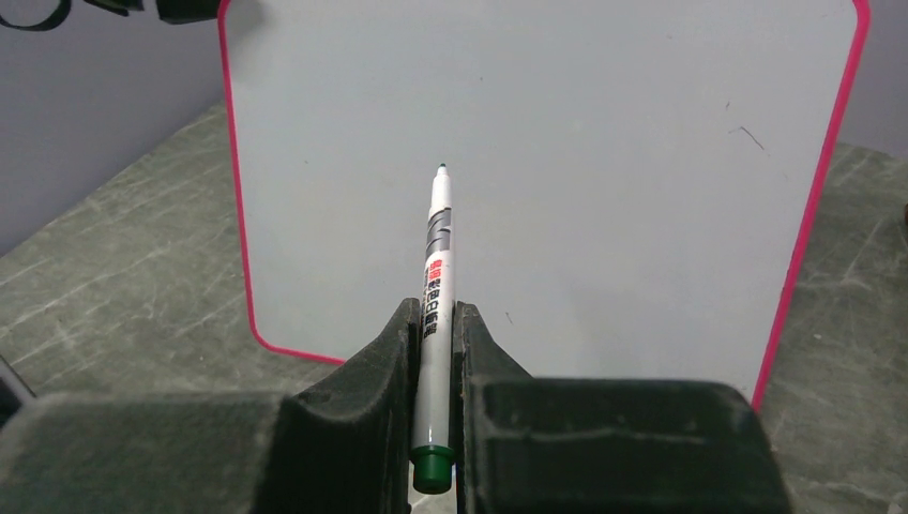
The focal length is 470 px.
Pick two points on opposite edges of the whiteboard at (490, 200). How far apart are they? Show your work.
Actual size ≈ 41.5 cm
Edge pixels: (238, 200), (815, 200)
Apparent size = 815 - 238 = 577 px
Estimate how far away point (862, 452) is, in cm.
34.7
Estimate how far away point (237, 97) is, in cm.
36.0
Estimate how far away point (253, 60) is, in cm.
34.7
